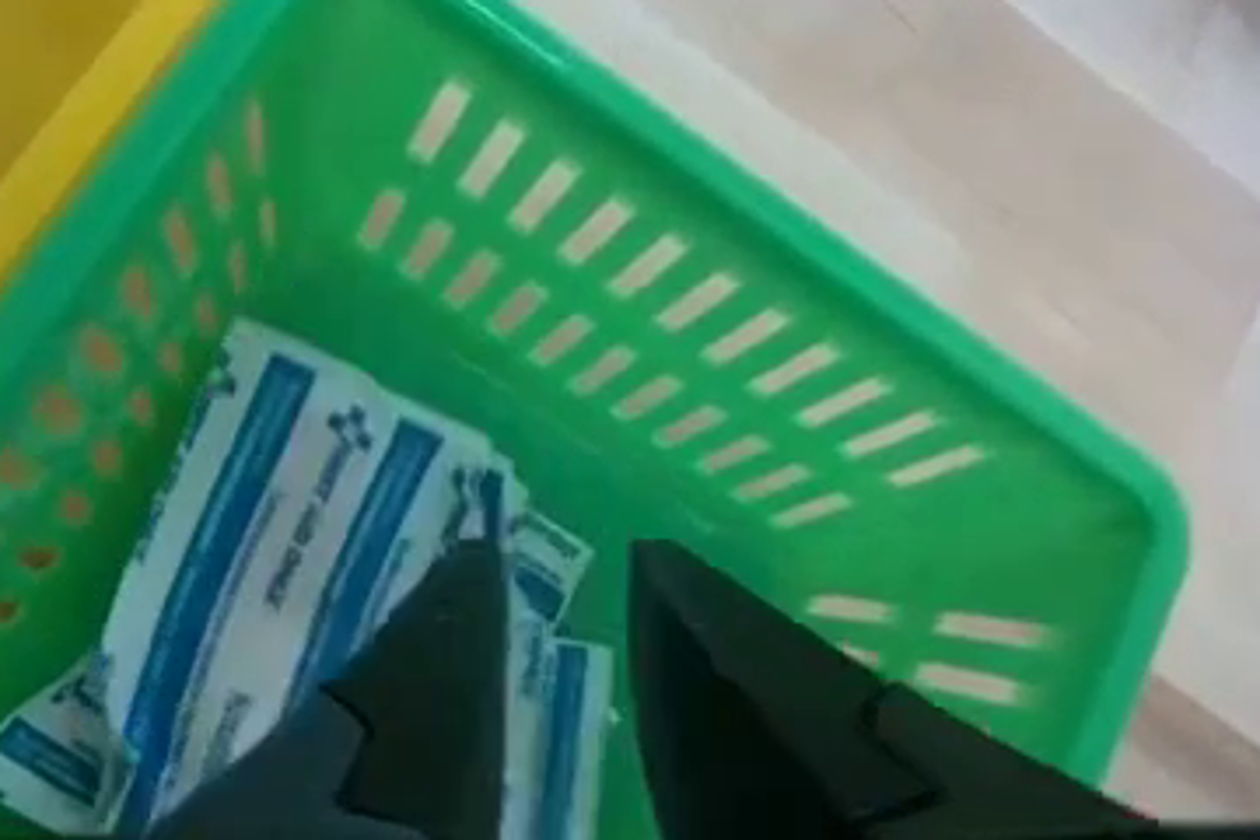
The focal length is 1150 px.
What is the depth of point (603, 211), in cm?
12.7
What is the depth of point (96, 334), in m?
0.111
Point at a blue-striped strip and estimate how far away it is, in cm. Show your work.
Pixel: (264, 432)
Edge pixels: (133, 772), (287, 362)
Apparent size = √((287 - 133)² + (772 - 362)²) = 438 px
Real size ≈ 5.3 cm
Distance = focal length × real size / apparent size = 1150 × 5.3 / 438 = 13.9 cm
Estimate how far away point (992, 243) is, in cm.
19.3
